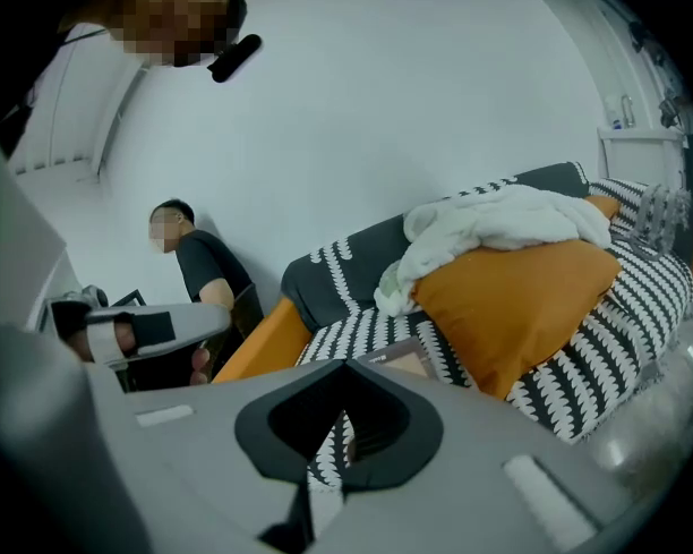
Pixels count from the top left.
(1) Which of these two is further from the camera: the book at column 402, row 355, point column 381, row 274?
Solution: point column 381, row 274
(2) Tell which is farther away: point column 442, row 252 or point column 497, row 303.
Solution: point column 442, row 252
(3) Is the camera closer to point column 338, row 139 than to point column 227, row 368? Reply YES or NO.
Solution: NO
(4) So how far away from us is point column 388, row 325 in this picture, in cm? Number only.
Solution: 50.4
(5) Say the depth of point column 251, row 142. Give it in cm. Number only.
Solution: 55.4
